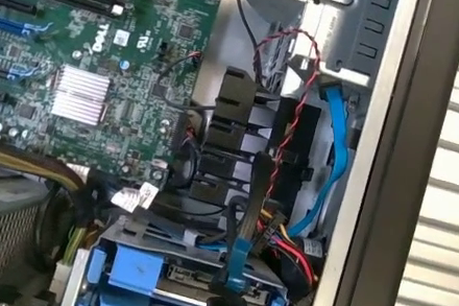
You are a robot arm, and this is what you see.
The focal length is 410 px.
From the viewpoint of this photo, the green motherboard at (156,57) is 37 centimetres away.
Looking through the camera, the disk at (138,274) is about 23 centimetres away.
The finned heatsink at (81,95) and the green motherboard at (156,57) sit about 7 centimetres from each other.
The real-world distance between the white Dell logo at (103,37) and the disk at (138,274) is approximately 23 centimetres.
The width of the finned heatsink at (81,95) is 4 centimetres.
